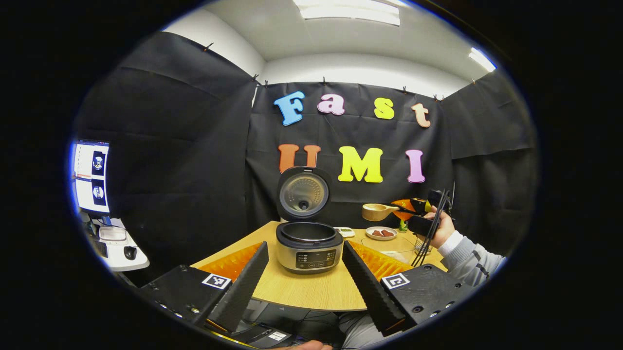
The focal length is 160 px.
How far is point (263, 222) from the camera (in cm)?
112.4
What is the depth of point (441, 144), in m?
0.917
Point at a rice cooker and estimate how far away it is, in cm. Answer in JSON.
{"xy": [310, 241], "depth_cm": 41.6}
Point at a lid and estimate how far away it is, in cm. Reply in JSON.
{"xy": [303, 180], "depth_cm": 59.4}
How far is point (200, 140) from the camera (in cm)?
73.8
